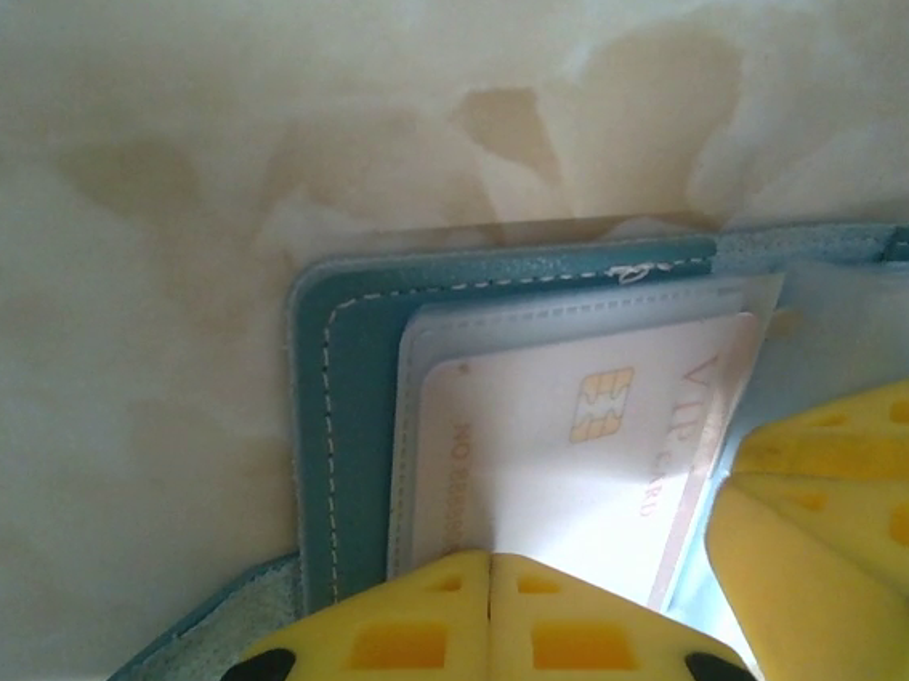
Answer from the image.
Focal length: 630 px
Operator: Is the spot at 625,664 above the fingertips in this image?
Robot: no
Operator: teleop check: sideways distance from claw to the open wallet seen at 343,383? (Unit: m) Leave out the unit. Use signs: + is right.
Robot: -0.016
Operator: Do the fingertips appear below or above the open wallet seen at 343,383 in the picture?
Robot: below
